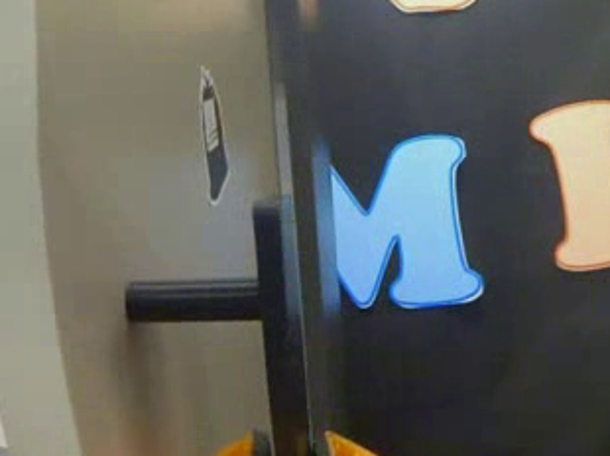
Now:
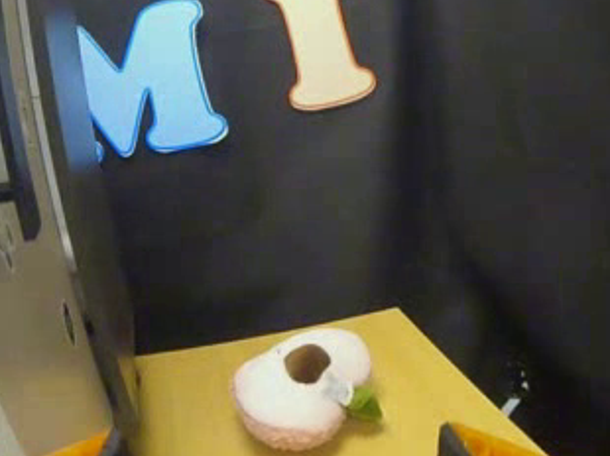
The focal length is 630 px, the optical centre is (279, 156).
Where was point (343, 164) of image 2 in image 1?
[606, 334]
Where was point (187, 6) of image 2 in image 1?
[448, 144]
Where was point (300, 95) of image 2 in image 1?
[566, 253]
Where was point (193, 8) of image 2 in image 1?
[454, 147]
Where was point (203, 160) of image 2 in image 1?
[452, 320]
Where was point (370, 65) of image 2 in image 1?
out of view
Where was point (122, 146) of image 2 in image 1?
[361, 297]
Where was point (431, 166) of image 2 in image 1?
out of view
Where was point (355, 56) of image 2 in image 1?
out of view
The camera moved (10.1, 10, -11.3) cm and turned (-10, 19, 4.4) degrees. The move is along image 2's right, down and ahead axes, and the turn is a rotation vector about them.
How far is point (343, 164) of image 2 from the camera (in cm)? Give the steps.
Match in image 1: (606, 334)
Lens distortion: too large to triangulate
Depth by eye ≈ 116.0 cm
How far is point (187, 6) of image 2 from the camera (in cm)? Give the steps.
Match in image 1: (448, 144)
Lens distortion: too large to triangulate
Depth by eye ≈ 111.7 cm
